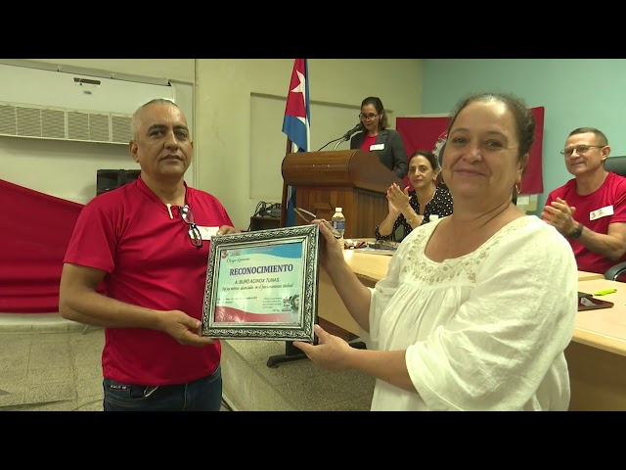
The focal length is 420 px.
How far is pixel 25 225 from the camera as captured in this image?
3596 millimetres

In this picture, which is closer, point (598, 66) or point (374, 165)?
point (374, 165)

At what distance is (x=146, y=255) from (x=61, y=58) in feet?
11.6

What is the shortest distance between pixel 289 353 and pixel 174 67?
3.11 m

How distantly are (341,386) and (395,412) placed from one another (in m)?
1.77

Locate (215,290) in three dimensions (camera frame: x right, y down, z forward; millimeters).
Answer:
(-279, 158, 1198)

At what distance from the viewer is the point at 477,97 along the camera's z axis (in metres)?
0.89

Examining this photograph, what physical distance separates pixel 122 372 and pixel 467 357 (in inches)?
37.8

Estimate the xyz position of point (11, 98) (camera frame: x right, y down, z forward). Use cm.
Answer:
(-260, -117, 360)

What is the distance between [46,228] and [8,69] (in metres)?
1.38

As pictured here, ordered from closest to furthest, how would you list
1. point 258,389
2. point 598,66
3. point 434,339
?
1. point 434,339
2. point 258,389
3. point 598,66

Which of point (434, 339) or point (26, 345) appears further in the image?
point (26, 345)

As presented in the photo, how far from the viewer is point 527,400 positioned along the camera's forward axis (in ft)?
2.56

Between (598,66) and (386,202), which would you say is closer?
(386,202)

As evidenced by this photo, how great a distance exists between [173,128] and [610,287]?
64.3 inches

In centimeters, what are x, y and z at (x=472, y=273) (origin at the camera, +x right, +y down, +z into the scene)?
(32, 8, 84)

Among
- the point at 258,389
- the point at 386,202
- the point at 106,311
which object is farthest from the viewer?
the point at 386,202

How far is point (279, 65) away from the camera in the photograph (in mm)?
4734

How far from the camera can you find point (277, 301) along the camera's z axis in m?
1.07

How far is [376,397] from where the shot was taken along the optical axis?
38.0 inches

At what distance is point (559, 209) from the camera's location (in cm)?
214

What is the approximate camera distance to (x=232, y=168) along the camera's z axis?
15.0ft

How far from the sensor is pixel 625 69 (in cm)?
347
